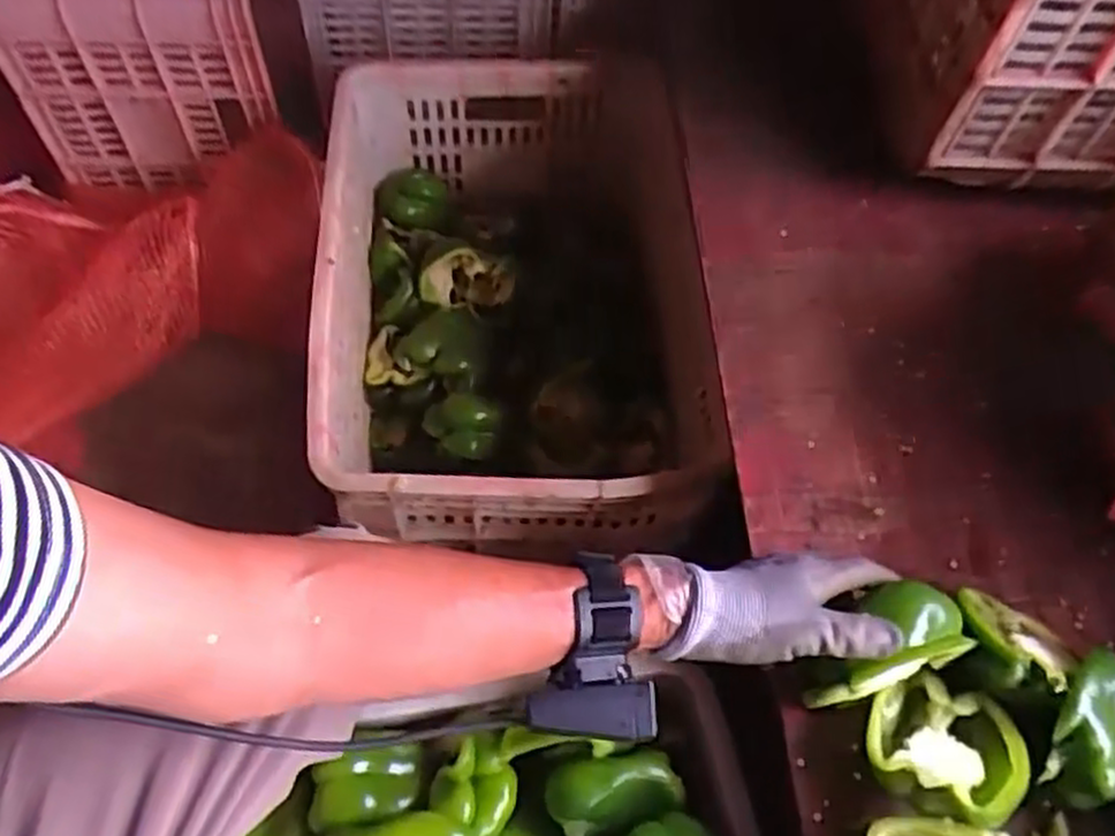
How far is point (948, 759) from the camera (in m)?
0.451
